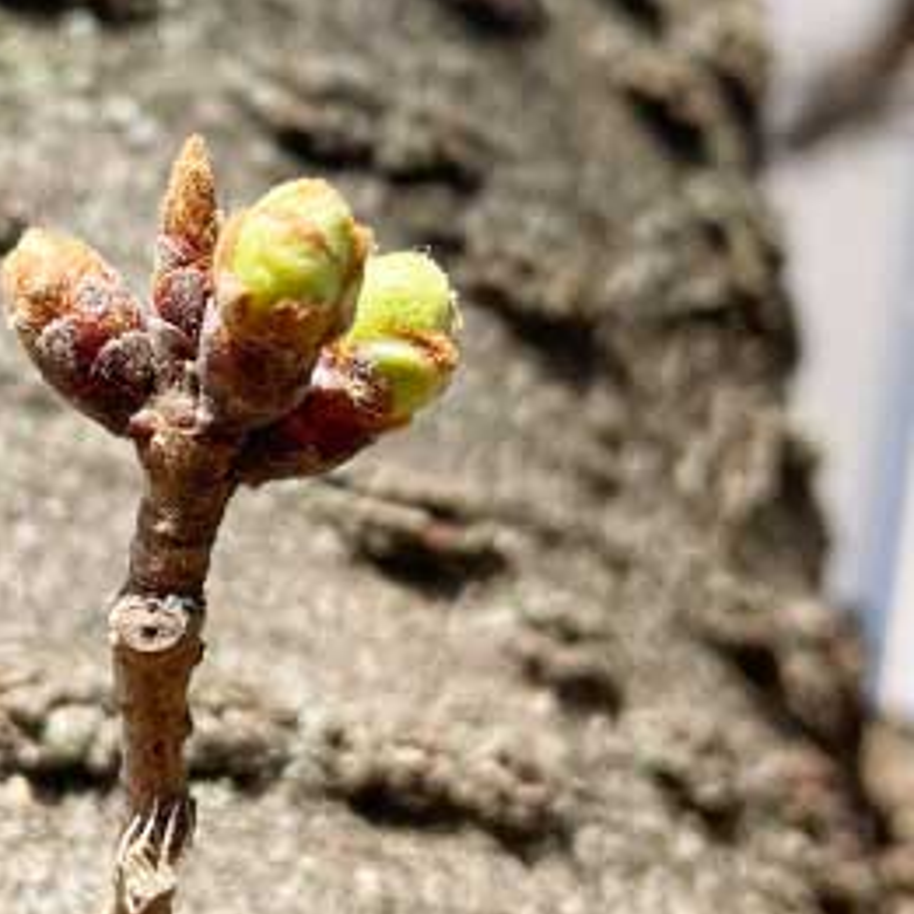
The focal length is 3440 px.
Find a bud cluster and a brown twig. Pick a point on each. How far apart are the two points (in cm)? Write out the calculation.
Bud cluster: at (246, 323), depth ≈ 11.9 cm
Brown twig: at (204, 428), depth ≈ 12.5 cm
Difference across the image ≈ 0.4 cm
Depth difference = 12.5 - 11.9 = 0.6 cm
Total distance = sqrt(difference across the image^2 + depth difference^2) = sqrt(0.4^2 + 0.6^2) = 0.7 cm
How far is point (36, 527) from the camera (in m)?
0.167
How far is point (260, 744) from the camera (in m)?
0.164
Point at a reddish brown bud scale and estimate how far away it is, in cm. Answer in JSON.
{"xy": [187, 243], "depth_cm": 12.7}
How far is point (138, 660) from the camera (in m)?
0.128
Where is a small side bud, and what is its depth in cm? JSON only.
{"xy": [278, 295], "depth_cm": 11.8}
